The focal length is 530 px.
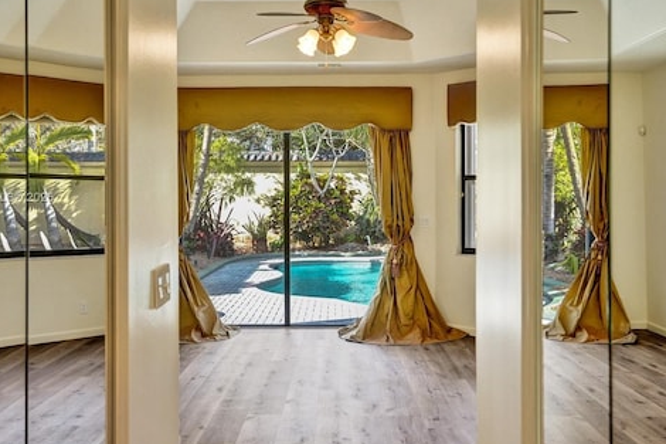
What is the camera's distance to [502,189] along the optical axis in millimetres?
1449

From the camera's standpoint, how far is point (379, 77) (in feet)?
17.0

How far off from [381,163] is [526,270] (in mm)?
4004

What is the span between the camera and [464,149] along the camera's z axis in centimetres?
518

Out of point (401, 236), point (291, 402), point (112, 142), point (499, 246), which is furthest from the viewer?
point (401, 236)

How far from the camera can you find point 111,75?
122 cm

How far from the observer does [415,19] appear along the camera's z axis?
4.51 metres

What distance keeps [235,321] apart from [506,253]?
178 inches

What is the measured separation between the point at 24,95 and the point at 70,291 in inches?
16.4

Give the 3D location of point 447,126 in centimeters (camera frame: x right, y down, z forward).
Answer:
(112, -93, 515)

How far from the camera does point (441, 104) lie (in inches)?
203

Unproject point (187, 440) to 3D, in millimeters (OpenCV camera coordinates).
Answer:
(-796, 1191, 2934)

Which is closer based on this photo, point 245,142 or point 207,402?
point 207,402

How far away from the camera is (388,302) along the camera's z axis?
522 centimetres

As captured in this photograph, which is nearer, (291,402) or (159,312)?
(159,312)

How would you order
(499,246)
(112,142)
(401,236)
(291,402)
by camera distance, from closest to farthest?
(112,142), (499,246), (291,402), (401,236)

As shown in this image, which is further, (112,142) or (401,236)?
(401,236)

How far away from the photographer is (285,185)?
18.2 ft

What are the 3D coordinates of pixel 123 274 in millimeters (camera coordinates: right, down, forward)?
(-496, 124, 1253)

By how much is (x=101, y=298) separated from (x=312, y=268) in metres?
4.44

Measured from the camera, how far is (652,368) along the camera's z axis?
864 mm

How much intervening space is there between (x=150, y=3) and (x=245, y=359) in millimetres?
3538

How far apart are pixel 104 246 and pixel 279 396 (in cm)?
267
